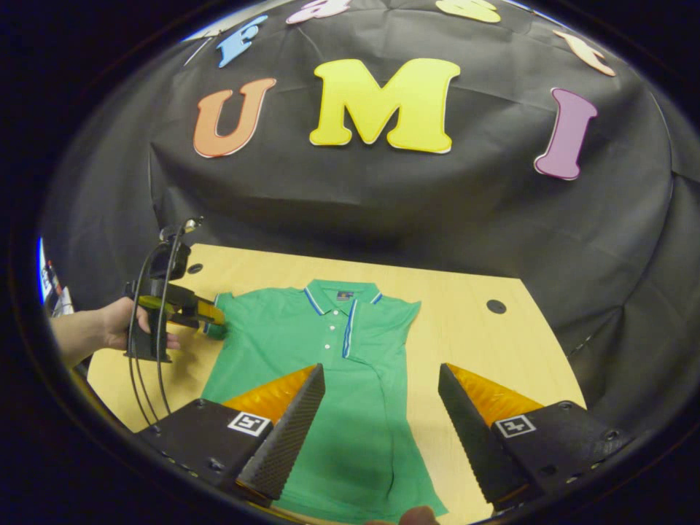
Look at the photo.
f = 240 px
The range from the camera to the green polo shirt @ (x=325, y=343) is 0.40 m.
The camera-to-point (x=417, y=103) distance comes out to 0.39 m.
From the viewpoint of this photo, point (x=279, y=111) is 0.47 m away.
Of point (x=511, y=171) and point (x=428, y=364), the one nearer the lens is point (x=428, y=364).
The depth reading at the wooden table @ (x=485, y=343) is 0.39 m.
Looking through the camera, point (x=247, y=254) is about 0.69 m away.
